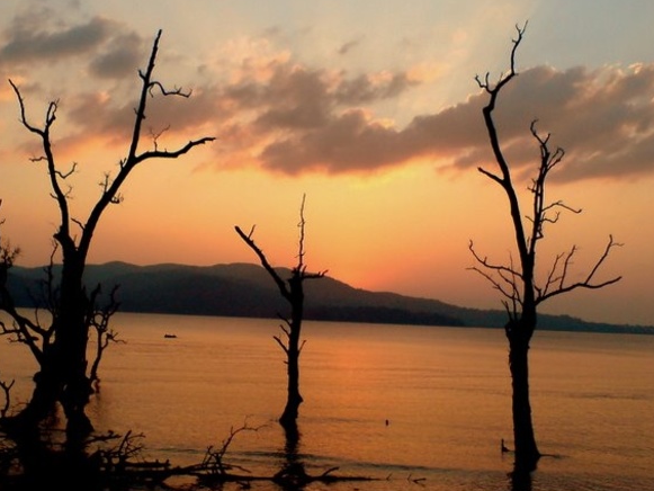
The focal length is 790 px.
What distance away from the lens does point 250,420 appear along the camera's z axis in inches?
1563

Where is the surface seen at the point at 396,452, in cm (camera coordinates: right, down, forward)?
(280, 835, 3182)

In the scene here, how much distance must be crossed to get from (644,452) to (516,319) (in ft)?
49.6

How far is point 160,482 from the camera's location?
67.6ft

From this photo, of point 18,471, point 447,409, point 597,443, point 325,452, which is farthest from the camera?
point 447,409

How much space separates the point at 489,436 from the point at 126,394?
78.5 feet

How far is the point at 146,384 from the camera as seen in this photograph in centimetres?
5838

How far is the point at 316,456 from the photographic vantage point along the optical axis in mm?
29211

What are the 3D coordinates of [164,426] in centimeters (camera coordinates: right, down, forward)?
(-737, 823, 3523)

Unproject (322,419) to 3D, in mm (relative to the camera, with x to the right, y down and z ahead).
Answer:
(-256, 9391, 42267)

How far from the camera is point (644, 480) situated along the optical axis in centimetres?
2879

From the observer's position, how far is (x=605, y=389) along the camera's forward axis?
79603 millimetres

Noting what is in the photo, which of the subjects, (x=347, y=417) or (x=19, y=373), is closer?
(x=347, y=417)

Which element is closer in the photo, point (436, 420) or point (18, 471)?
point (18, 471)

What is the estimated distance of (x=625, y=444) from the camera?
38959 millimetres

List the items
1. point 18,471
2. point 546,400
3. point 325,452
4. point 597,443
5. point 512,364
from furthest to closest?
point 546,400, point 597,443, point 325,452, point 512,364, point 18,471

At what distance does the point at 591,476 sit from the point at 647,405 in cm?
3791

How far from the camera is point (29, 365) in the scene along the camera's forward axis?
73066 mm

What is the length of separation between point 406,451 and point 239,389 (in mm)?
28477

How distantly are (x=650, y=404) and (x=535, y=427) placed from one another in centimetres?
2406

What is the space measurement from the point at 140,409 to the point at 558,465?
2222 centimetres

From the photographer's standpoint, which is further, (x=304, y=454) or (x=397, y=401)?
(x=397, y=401)

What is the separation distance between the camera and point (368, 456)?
30.2 metres
